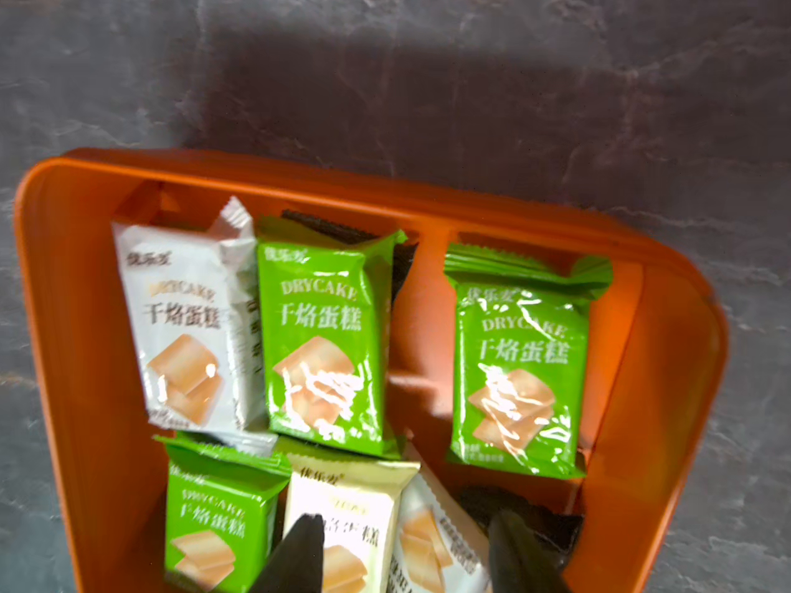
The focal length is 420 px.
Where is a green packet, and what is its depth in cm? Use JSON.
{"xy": [522, 306], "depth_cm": 14.6}
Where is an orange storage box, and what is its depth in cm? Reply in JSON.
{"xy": [107, 436], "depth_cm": 16.4}
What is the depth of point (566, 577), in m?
0.164
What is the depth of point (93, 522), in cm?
16.6
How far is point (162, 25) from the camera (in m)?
0.154
